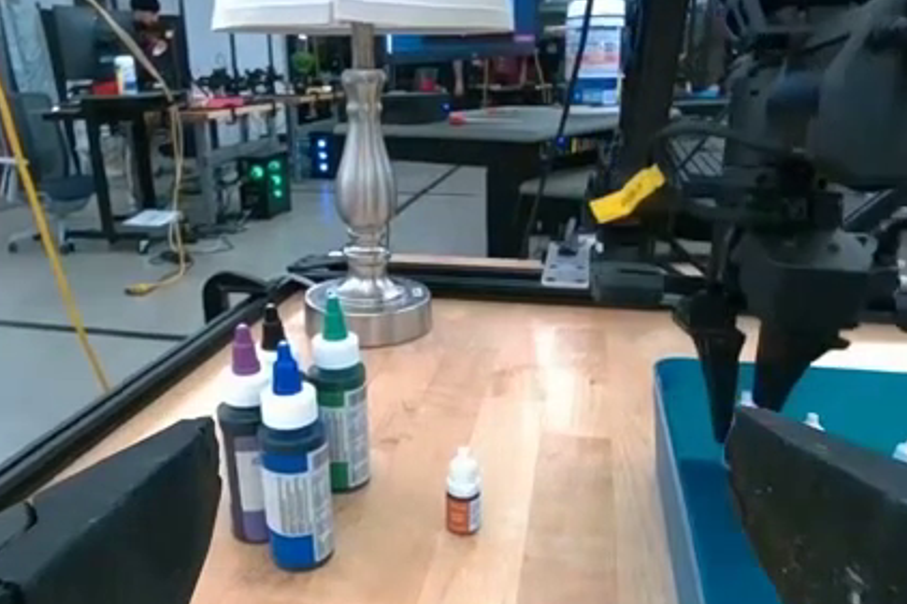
Prompt: Distance from the end of the fingers to the small bottle at (x=463, y=480), please.
Options: 47.2 inches | 11.1 inches | 22.9 inches
Response: 11.1 inches

